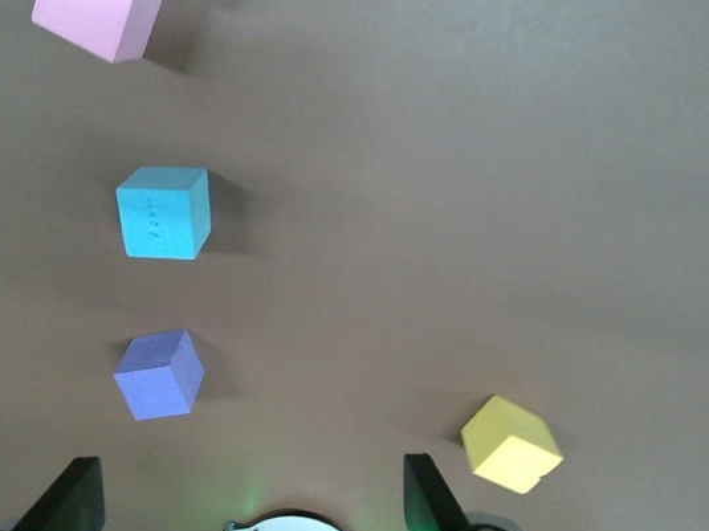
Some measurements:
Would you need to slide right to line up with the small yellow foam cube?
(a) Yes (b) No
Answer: (a) Yes
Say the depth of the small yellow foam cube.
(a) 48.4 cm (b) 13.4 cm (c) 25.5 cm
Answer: (a) 48.4 cm
